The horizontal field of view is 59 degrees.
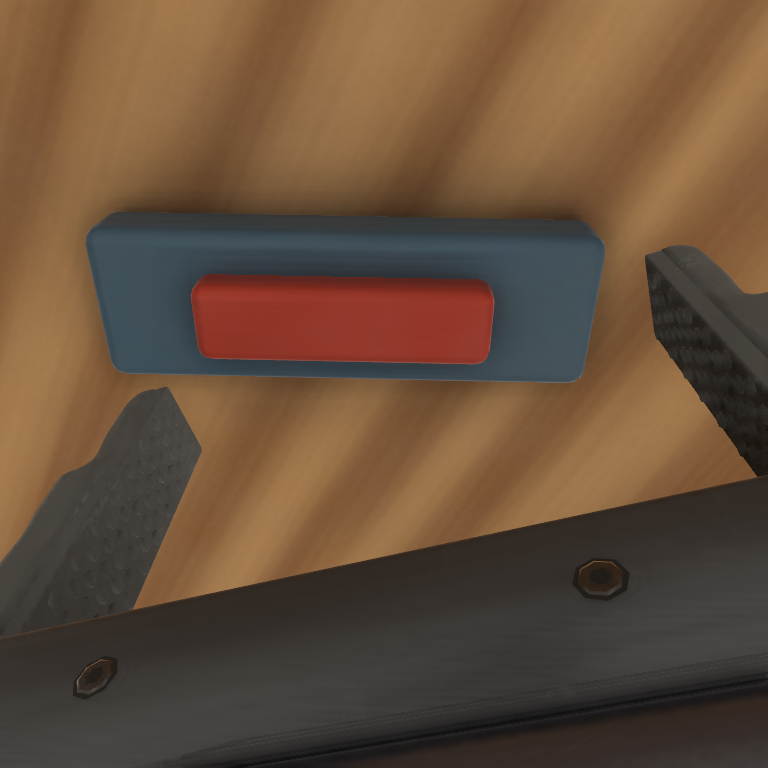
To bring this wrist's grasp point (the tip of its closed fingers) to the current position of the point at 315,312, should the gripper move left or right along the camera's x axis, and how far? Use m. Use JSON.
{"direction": "left", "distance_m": 0.022}

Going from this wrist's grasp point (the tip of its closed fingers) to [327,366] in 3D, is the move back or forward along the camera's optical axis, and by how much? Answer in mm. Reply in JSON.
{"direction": "forward", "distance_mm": 39}

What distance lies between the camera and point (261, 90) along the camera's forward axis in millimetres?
178

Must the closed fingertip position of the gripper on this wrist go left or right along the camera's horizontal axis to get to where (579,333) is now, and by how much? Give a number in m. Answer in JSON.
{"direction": "right", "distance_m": 0.050}

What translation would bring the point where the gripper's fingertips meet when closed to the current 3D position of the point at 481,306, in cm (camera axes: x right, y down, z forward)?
(2.1, -1.5, 1.7)

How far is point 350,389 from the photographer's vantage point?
0.735ft

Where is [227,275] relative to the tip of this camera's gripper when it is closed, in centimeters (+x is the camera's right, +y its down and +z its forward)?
(-4.6, -2.4, 2.4)

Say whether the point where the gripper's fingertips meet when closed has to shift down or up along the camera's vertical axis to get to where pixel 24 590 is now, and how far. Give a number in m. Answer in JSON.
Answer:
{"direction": "down", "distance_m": 0.038}

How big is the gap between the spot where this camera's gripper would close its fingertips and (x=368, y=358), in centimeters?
2.8

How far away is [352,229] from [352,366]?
3.9 centimetres

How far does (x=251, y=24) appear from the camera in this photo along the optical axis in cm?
17.0

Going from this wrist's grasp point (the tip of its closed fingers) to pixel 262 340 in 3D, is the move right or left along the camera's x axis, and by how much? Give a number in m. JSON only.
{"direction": "left", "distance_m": 0.037}

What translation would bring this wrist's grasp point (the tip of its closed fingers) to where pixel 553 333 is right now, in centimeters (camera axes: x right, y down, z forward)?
(4.3, -0.9, 3.2)

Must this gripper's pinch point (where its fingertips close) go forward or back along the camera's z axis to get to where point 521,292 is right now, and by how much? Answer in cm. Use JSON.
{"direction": "forward", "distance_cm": 2.6}

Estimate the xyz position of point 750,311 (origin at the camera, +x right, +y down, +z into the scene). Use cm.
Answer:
(5.9, -1.2, 10.9)

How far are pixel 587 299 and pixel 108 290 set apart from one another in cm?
13.1

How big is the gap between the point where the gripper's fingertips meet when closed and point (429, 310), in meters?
0.024

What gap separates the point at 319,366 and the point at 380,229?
43 mm

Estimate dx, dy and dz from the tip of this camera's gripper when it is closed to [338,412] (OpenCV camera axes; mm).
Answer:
(-20, 15, 73)

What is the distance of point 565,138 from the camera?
0.182 m
